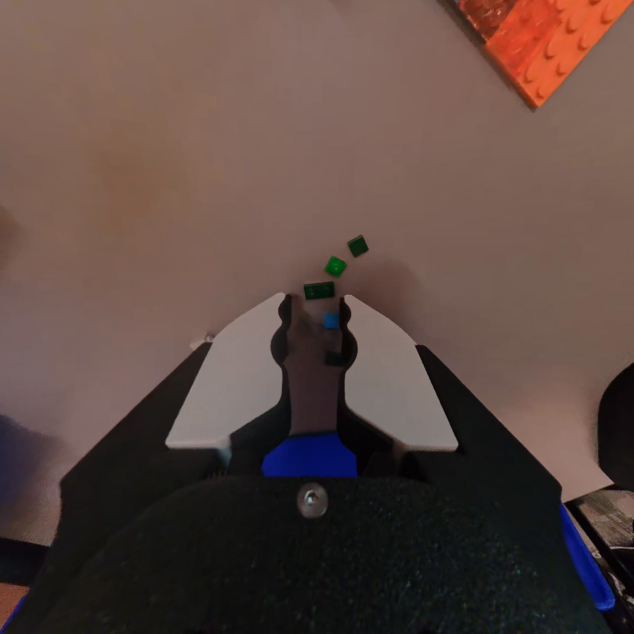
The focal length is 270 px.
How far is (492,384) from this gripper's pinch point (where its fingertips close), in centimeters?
14.3

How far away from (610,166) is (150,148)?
0.198 metres

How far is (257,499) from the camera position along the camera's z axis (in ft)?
0.160

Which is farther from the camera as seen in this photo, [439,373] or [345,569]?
[439,373]

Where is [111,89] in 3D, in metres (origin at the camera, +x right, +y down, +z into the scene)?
(-0.076, -0.084, 0.099)

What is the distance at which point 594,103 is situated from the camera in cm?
10.6

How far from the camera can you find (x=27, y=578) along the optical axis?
279 mm

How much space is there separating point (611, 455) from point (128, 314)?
37.7 centimetres

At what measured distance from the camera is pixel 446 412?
7.1 centimetres

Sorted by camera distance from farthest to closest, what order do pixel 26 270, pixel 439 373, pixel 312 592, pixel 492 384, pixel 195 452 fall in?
pixel 492 384 > pixel 26 270 > pixel 439 373 > pixel 195 452 > pixel 312 592

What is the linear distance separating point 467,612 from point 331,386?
146mm

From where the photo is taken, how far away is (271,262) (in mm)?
136

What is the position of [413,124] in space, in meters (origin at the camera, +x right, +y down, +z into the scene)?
(0.039, -0.078, 0.108)

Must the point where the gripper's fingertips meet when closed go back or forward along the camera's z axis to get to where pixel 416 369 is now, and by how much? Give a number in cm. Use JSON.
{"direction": "back", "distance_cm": 5.9}

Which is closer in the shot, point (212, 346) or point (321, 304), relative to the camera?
point (212, 346)

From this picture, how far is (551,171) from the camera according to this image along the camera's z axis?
0.118 m

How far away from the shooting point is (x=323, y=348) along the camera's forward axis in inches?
6.55

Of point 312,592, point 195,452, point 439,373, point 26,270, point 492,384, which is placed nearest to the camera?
point 312,592

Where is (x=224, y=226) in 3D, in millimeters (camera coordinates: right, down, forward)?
(-44, -43, 126)

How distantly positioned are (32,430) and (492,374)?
1.086 feet

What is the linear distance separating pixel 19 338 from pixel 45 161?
0.106 meters

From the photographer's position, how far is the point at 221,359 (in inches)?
3.37

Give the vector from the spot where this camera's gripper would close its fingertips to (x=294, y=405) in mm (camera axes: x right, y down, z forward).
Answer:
(-15, 73, 48)

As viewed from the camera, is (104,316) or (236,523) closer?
(236,523)

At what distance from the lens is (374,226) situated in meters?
0.128

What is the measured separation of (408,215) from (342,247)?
34mm

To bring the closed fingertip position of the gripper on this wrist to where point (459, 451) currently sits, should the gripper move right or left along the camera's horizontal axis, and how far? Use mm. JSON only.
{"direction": "right", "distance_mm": 34}
